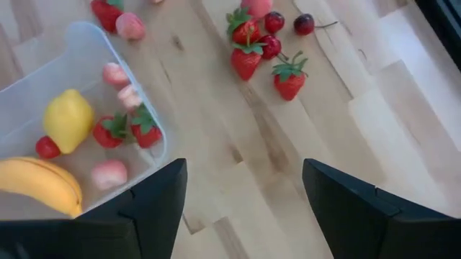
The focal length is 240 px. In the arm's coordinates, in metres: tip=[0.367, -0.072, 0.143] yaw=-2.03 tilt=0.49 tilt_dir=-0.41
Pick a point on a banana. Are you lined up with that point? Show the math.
Banana: at (34, 178)
Where the gripper would land: (242, 162)
Offset right in the picture ≈ -0.199 m
Offset up in the picture ≈ -0.015 m
Picture right, in the arm's axes = (cos(yaw), sin(yaw)) = (cos(-2.03), sin(-2.03)) = (-0.443, -0.896)
Picture up, in the arm's axes = (-sin(yaw), cos(yaw)) = (0.896, -0.443)
Move = offset right · picture right + offset up · picture up = -0.199 · (-0.443, -0.896) + (-0.015) · (0.896, -0.443) = (0.075, 0.185) m
Target = tip + move = (0.367, -0.072) + (0.075, 0.185) = (0.442, 0.113) m
Length of the move = √(0.075² + 0.185²) = 0.200 m
Lined up (within 0.02 m)? 0.200 ≥ 0.02, so no
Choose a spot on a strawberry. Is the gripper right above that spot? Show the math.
Strawberry: at (290, 78)
Where the gripper would land: (242, 162)
Offset right in the picture ≈ 0.048 m
Offset up in the picture ≈ 0.085 m
Picture right, in the arm's axes = (cos(yaw), sin(yaw)) = (cos(-2.03), sin(-2.03)) = (-0.443, -0.896)
Picture up, in the arm's axes = (-sin(yaw), cos(yaw)) = (0.896, -0.443)
Move = offset right · picture right + offset up · picture up = 0.048 · (-0.443, -0.896) + 0.085 · (0.896, -0.443) = (0.055, -0.081) m
Target = tip + move = (0.367, -0.072) + (0.055, -0.081) = (0.422, -0.153) m
Length of the move = √(0.055² + (-0.081)²) = 0.098 m
Lined up (within 0.02 m)? 0.098 ≥ 0.02, so no
